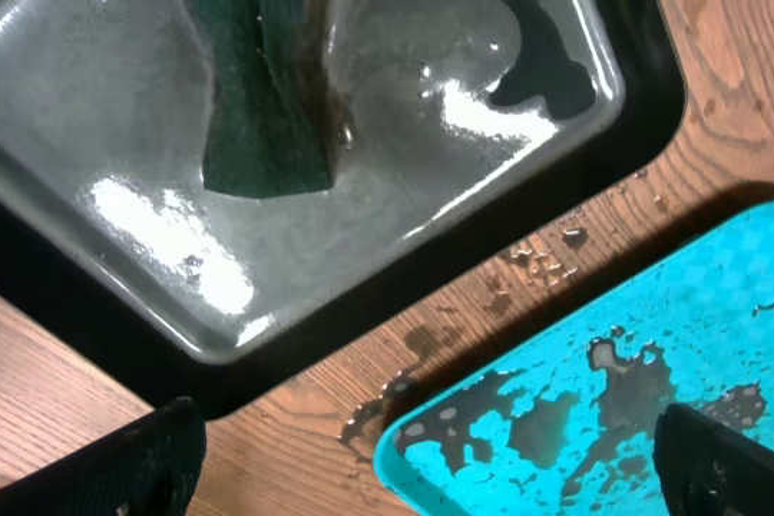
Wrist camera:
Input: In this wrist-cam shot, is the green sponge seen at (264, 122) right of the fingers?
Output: No
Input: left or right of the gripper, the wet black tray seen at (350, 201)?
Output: Hmm, left.
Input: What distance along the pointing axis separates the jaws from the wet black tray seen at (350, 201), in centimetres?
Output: Around 13.9 centimetres to go.
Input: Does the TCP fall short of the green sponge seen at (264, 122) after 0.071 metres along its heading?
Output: Yes
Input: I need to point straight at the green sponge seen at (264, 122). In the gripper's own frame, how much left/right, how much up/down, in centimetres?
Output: Move the gripper 6.0 centimetres left and 4.2 centimetres up.
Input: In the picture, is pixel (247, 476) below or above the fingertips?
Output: In the picture, pixel (247, 476) is below the fingertips.
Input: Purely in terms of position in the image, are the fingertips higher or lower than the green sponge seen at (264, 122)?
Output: The fingertips are lower in the image.
